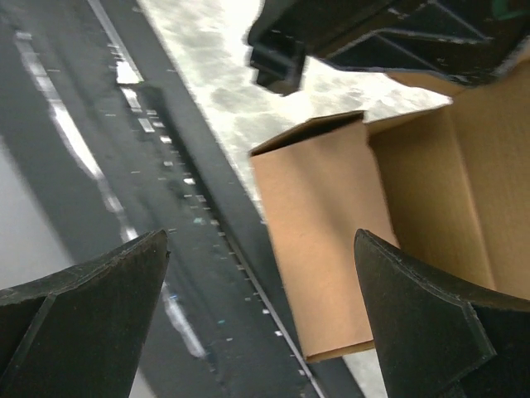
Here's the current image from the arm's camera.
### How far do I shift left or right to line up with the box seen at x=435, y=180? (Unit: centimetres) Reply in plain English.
Compared with the fingertips, the box seen at x=435, y=180 sits off to the side by 9.2 centimetres to the right.

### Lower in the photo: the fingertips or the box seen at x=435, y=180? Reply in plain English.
The fingertips are lower in the photo.

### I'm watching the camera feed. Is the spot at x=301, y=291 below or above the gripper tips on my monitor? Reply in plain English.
In the camera image, the spot at x=301, y=291 is below the gripper tips.

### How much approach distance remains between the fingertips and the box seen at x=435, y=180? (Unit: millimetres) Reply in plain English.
In the pointing direction, the distance still to close between the jaws and the box seen at x=435, y=180 is 36 millimetres.

